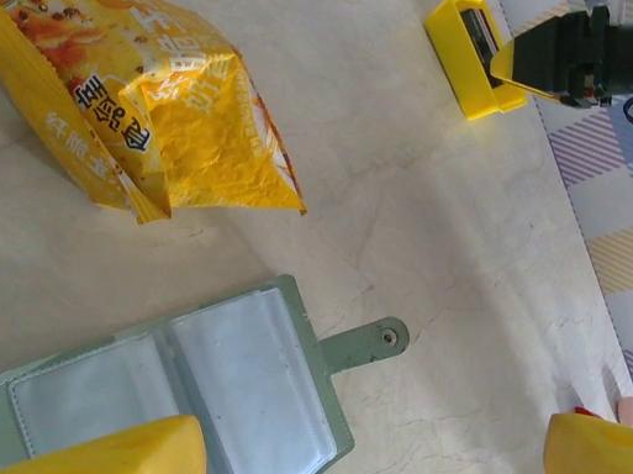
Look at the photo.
[request] What's the planar correction from the current tool axis to the crinkly orange-yellow snack packet in cm?
[reply] left: 8.1cm, up: 4.8cm
[request] Find the distance between the crinkly orange-yellow snack packet and the camera. Use cm.
[reply] 17.1cm
